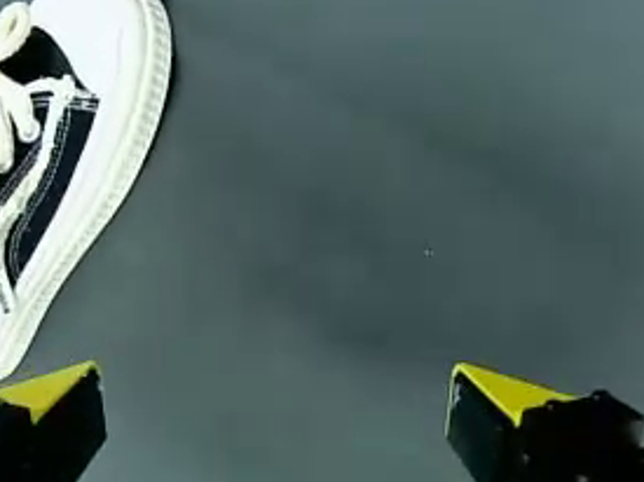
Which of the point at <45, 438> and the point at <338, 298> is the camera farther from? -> the point at <338, 298>
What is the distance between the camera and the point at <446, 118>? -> 20.8 centimetres
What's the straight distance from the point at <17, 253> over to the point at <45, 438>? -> 16.4 centimetres
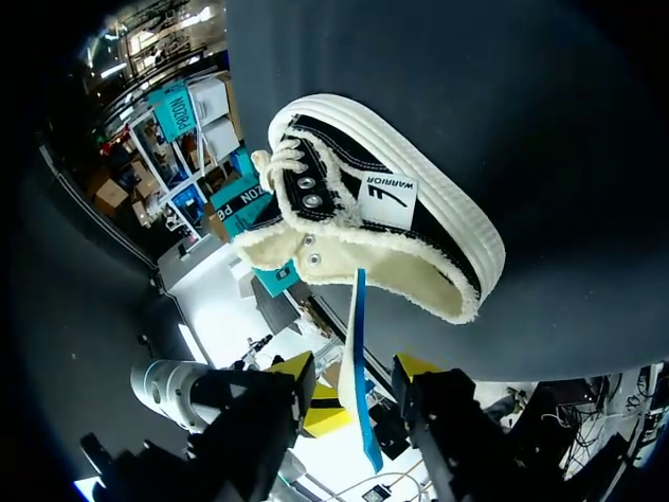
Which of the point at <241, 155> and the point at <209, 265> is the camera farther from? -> the point at <209, 265>
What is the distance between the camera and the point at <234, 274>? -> 271.9 centimetres
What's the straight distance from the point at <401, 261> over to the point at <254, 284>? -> 285.5 centimetres
